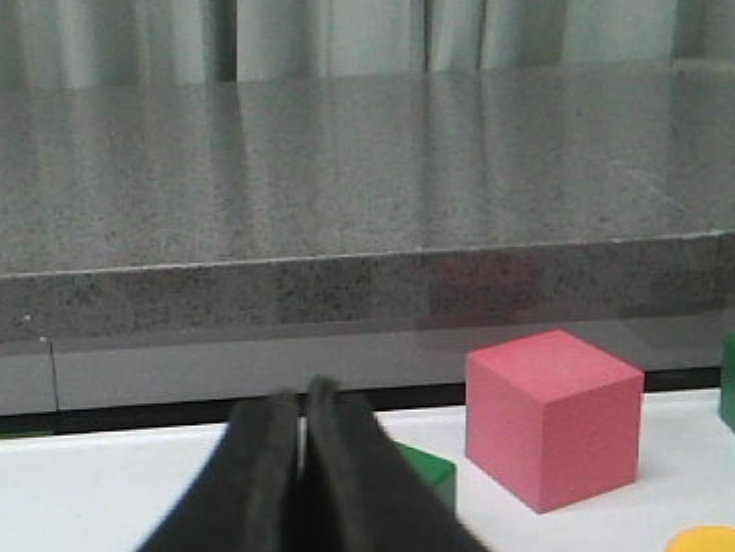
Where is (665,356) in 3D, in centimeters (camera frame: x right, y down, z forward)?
(17.0, 4.5, 58.2)

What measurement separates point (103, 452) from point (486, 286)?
226 mm

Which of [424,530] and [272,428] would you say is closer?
[424,530]

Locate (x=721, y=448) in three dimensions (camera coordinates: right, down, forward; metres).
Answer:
(0.181, 0.088, 0.528)

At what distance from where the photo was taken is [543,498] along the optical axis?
0.47 m

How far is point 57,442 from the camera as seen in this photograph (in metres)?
0.53

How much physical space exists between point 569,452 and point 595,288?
11.8 centimetres

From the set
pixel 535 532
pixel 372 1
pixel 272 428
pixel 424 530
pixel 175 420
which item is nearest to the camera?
pixel 424 530

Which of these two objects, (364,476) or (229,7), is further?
(229,7)

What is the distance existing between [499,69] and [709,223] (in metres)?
0.50

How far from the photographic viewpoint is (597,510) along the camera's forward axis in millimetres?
477

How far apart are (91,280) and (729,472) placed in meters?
0.34

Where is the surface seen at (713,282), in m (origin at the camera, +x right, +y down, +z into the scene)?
(0.191, 0.003, 0.565)

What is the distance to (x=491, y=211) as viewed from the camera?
1.947ft

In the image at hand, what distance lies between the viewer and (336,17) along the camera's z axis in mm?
978

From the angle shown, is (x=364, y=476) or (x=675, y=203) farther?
(x=675, y=203)

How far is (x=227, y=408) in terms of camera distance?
0.56 meters

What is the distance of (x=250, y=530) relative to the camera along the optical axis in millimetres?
86

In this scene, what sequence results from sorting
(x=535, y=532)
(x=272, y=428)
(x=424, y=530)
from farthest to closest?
(x=535, y=532) → (x=272, y=428) → (x=424, y=530)

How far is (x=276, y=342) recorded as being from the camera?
54.2 cm

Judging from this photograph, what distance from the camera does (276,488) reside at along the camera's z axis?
96mm

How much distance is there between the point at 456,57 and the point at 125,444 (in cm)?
61.5
